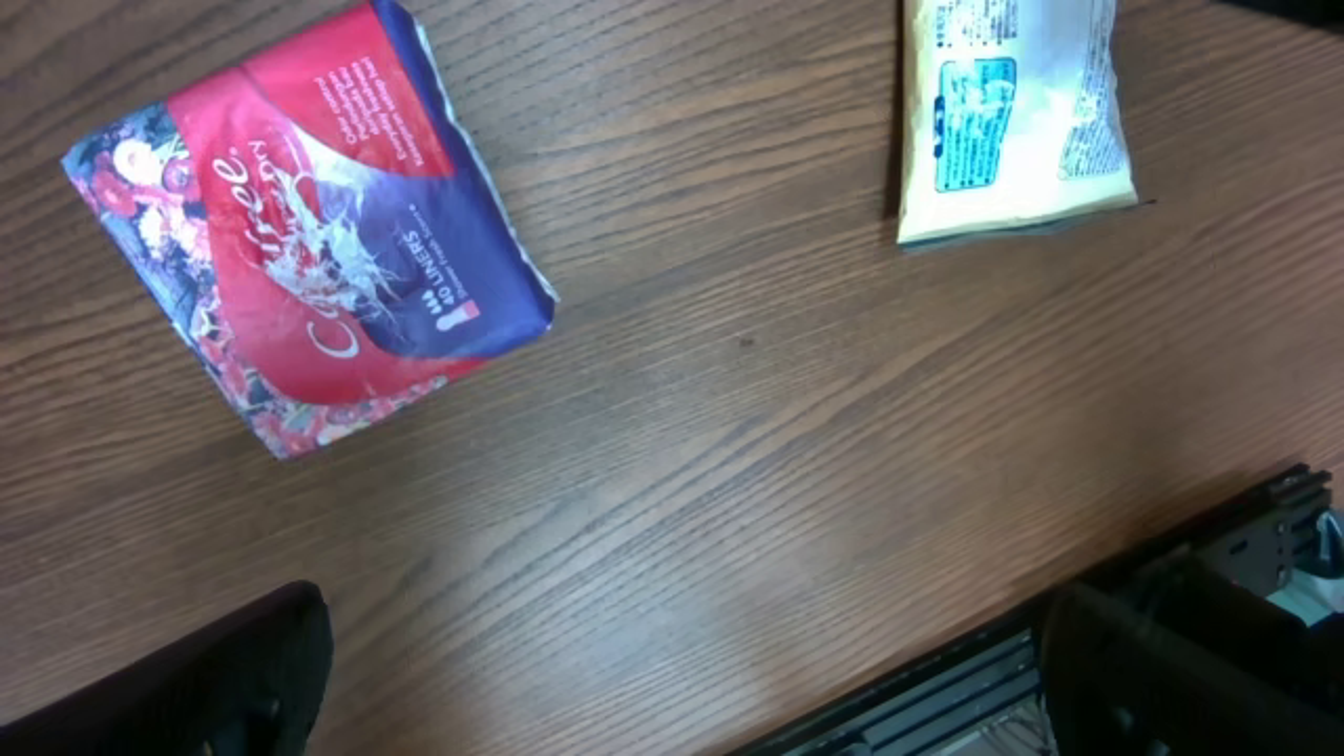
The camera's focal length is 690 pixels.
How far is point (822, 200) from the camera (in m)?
0.34
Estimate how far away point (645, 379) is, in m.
0.34
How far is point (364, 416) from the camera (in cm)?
26.0
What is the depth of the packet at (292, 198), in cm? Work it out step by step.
True span: about 12.6 cm
Edge pixels: (228, 70), (397, 408)
Apparent span = sqrt((397 - 228)^2 + (408 - 70)^2) = 378 px
Distance from the camera = focal length * true span / apparent span = 690 * 12.6 / 378 = 23.0 cm
